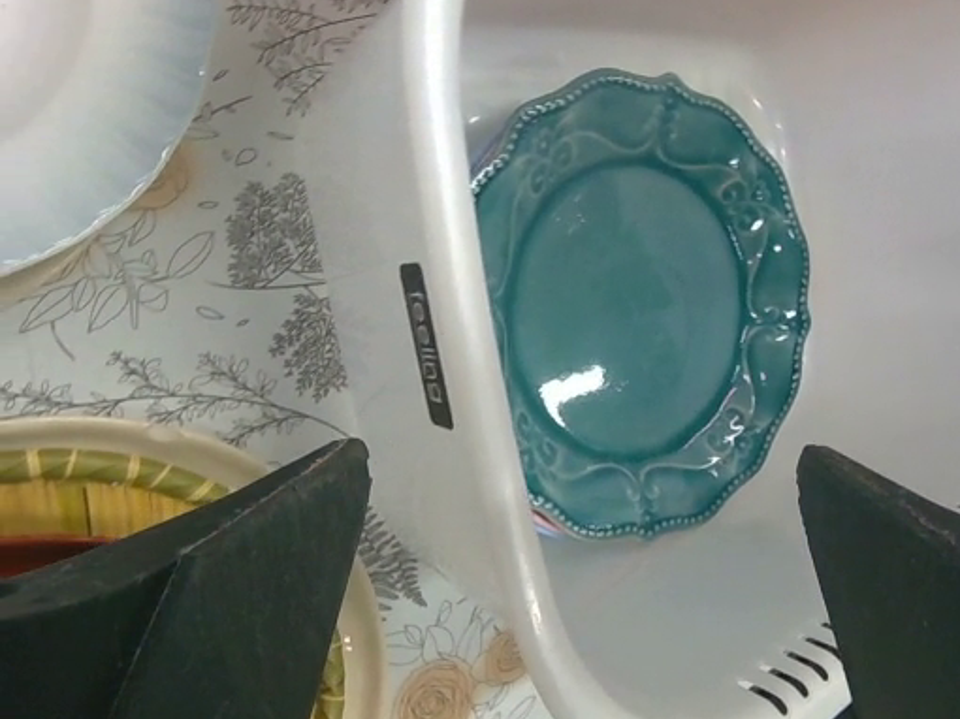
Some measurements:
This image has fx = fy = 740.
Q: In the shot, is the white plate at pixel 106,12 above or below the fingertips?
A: Above.
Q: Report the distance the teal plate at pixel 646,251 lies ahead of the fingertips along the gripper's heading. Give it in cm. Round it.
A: 18 centimeters.
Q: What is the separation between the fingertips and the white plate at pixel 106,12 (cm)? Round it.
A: 18 centimeters.
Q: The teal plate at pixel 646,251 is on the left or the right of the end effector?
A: Right.
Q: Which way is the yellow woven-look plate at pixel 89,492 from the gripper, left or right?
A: Left.
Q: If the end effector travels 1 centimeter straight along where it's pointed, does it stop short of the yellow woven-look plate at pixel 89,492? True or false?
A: True.
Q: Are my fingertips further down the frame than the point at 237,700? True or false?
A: False.
